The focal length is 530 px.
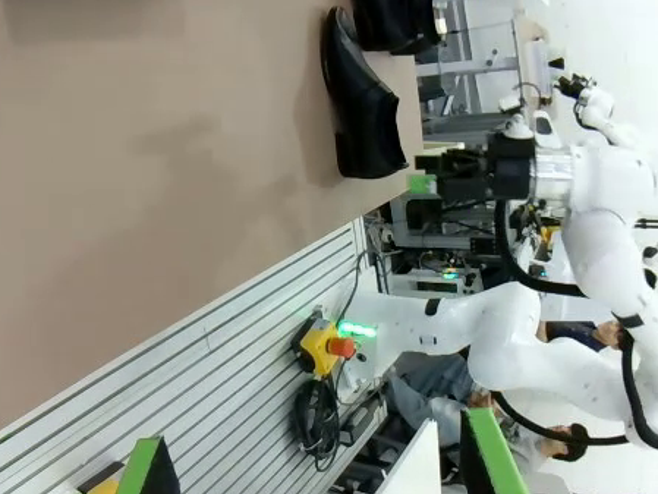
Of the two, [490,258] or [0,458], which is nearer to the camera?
[0,458]

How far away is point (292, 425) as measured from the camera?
0.990 m

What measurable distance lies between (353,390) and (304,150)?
57.1 cm

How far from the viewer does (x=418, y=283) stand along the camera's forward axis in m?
2.922

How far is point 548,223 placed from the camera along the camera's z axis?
2.851m

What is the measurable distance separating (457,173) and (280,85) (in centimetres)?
26.5

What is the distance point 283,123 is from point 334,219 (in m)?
0.187

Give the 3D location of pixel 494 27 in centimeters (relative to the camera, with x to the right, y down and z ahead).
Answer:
(121.6, -162.1, 357.0)

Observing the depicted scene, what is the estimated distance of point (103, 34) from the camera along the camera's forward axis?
1.484 feet

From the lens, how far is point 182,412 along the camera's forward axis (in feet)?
2.435

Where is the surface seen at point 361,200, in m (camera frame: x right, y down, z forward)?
(0.055, -0.080, 0.902)

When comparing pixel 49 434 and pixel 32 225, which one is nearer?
pixel 32 225

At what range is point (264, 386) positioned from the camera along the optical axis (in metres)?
0.911

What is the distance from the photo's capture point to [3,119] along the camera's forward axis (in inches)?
14.71

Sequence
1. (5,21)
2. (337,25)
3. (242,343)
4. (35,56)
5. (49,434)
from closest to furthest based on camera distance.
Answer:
(5,21), (35,56), (49,434), (337,25), (242,343)

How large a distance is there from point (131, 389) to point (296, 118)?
1.431 ft

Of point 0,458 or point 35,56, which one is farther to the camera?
point 0,458

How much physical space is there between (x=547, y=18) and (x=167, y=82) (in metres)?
4.028

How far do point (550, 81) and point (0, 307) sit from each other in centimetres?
290.2

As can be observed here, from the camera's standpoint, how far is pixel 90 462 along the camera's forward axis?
59.7 cm

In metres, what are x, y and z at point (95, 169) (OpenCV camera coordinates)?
(-0.214, -0.074, 0.458)

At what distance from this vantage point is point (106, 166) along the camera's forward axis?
0.470 metres

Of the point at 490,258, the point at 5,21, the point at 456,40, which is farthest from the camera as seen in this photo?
the point at 456,40
